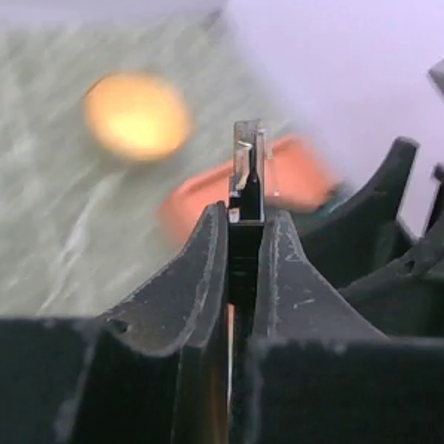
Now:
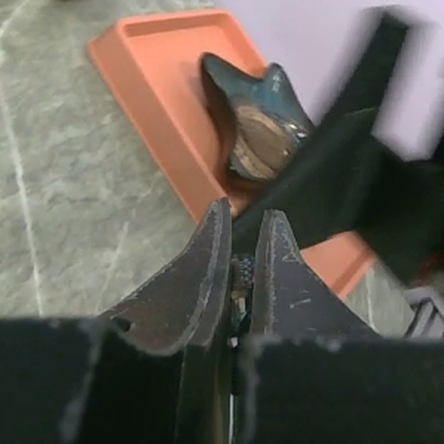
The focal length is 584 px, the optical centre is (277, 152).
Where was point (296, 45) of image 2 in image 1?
[369, 150]
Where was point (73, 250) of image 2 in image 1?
hidden
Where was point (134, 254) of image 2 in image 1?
hidden
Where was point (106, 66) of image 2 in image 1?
[175, 224]
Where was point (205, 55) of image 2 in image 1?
hidden
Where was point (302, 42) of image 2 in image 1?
[374, 147]
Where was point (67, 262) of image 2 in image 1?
hidden
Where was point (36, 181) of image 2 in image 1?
hidden
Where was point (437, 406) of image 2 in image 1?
on the gripper
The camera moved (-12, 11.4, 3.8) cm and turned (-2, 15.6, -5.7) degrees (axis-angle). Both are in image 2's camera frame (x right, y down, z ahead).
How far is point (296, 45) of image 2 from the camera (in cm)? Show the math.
In image 1: (369, 150)
Lens distortion: small
Without the rotation = (369, 150) rotated by (2, -15.6, 5.7) degrees = (210, 131)
Parallax in x = 210 - 296 = -86 px
Pixels from centre = 210 - 277 = -67 px
Depth = (focal length · move right - pixels from centre · move ahead) / parallax = (584 · (-12) - (-67) · 3.8) / (-86) = (-7008 - (-254.6)) / (-86) = -6753.4 / (-86) = 78.5 cm
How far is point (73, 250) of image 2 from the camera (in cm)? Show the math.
In image 1: hidden, so can't triangulate
Depth by eye ≈ 40.9 cm
